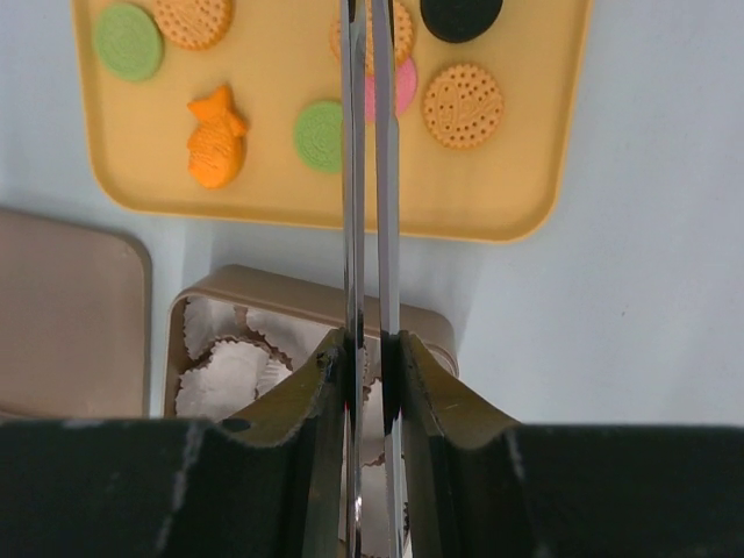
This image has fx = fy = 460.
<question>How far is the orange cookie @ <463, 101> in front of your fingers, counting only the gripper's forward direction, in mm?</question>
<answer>168 mm</answer>
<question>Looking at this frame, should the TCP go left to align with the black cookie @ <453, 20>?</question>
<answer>no</answer>
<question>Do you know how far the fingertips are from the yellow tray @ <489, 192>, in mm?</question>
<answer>174 mm</answer>
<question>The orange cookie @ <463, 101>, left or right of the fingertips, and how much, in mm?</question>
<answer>right by 52 mm</answer>
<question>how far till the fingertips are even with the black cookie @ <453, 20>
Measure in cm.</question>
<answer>19.3 cm</answer>
